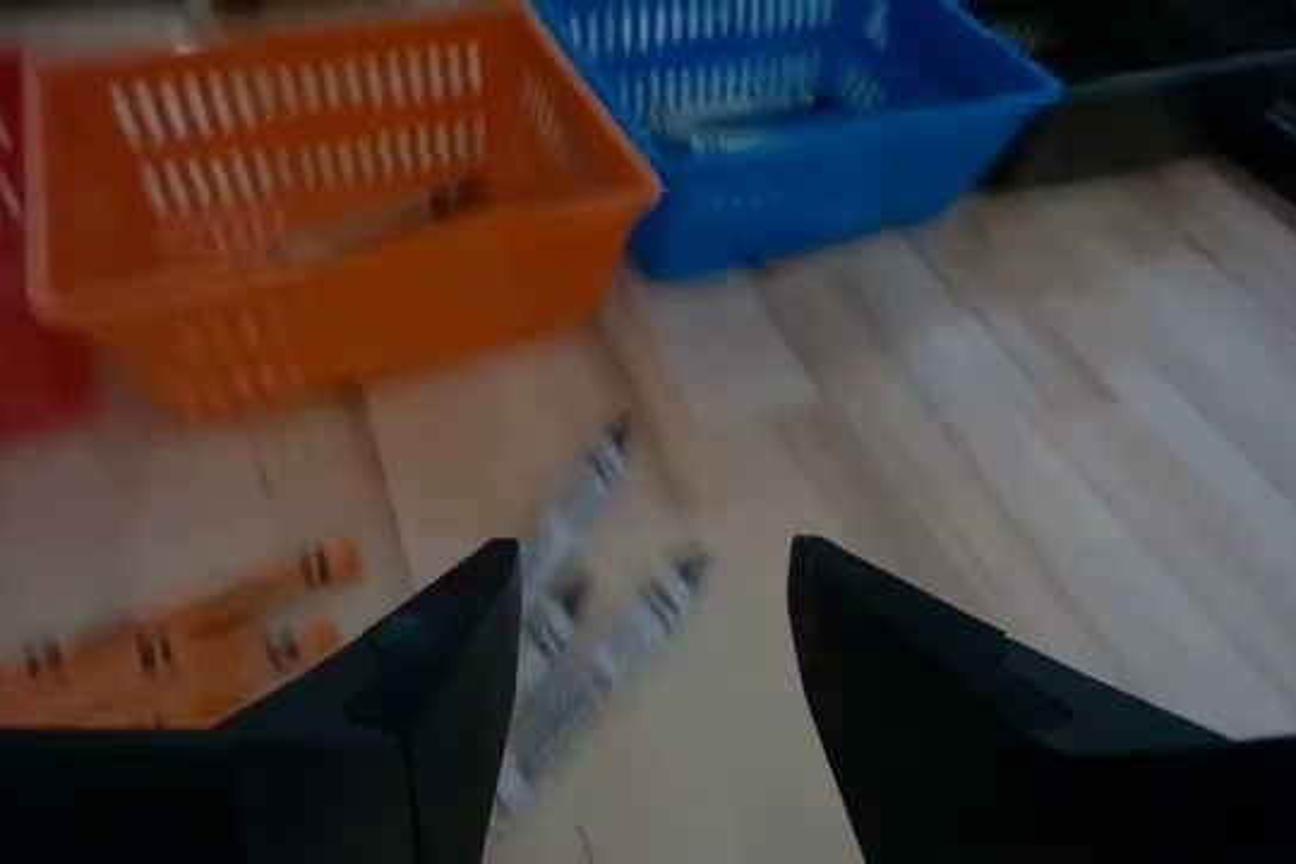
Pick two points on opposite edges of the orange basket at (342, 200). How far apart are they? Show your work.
Physical size: about 14.9 cm
Edges: (32, 257), (644, 165)
Size in pixels = sqrt((644 - 32)^2 + (257 - 165)^2) = 619 px
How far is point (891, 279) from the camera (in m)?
0.280
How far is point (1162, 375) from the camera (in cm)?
26.3
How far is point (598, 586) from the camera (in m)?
0.201
